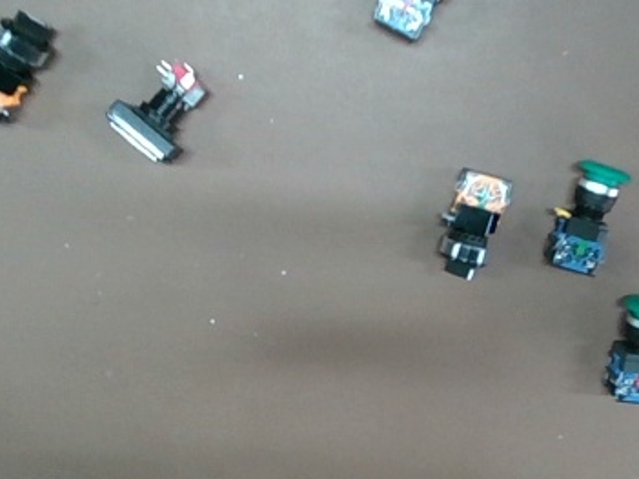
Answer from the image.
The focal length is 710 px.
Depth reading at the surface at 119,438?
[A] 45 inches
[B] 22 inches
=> [B] 22 inches
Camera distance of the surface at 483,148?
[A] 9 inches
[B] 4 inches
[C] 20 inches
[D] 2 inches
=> [C] 20 inches
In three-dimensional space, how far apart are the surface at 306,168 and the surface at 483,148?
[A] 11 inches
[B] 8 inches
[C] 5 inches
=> [C] 5 inches
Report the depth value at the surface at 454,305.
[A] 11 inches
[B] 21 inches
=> [B] 21 inches
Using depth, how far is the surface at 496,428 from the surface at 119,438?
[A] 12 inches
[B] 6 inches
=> [A] 12 inches
